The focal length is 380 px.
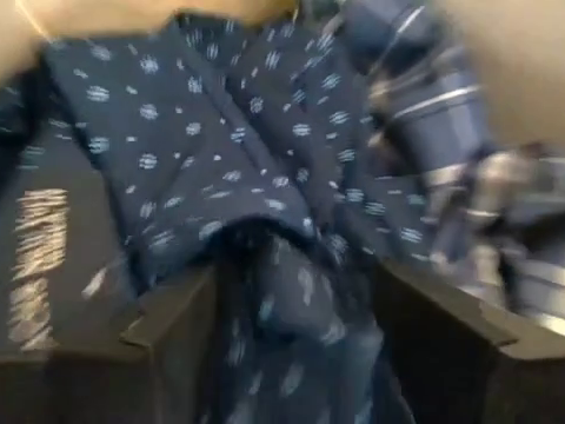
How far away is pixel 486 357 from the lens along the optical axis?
6.2 centimetres

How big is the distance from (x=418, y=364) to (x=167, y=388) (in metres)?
0.052

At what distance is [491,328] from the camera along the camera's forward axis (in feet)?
0.219

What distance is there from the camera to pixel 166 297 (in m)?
0.076

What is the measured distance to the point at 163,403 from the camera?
0.207 ft

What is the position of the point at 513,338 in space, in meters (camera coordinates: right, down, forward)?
(0.038, 0.021, 0.064)

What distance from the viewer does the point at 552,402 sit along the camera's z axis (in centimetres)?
5.0

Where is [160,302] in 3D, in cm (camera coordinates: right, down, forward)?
(-2.4, 1.8, 7.3)

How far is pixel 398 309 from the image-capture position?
9.0 cm

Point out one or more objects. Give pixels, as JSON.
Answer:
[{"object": "dark navy patterned garment", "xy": [178, 153]}]

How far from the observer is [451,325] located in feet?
0.233

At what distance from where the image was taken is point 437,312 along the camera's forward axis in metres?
0.075

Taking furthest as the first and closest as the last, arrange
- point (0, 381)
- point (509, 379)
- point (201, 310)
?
point (201, 310), point (509, 379), point (0, 381)

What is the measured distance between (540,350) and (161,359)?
0.194 feet

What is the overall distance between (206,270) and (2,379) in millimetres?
59

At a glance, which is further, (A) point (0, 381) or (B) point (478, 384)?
(B) point (478, 384)
